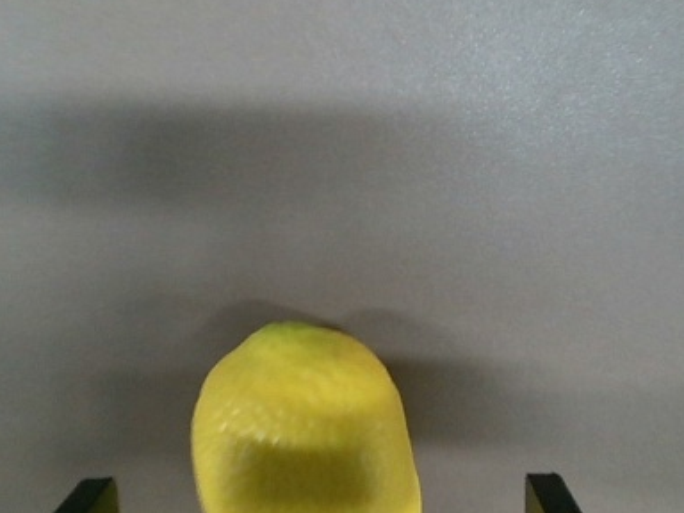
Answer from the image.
Q1. Does the point at (604, 38) lie beyond 40 cm of the camera? Answer yes or no.
A1. No

Q2. Camera distance of the point at (95, 43)? Reply in plain English.
A2. Close to 20 cm.

Q3. Quick one: depth of the point at (415, 114)? Reply in plain English.
A3. Around 20 cm.

